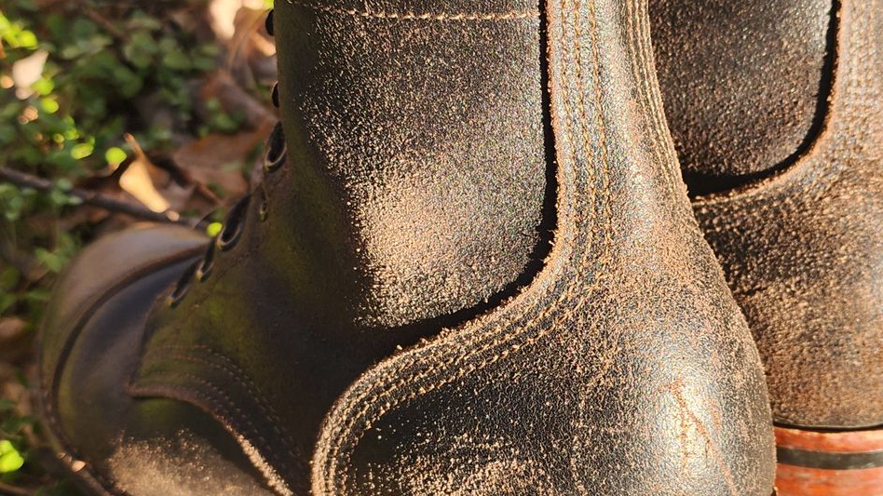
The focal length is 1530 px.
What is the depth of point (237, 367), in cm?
40.6
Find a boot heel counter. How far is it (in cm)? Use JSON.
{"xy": [560, 443], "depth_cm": 34.9}
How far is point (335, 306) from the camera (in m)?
0.371
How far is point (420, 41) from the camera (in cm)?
33.5
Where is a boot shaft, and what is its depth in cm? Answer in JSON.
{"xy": [494, 243], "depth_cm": 34.9}
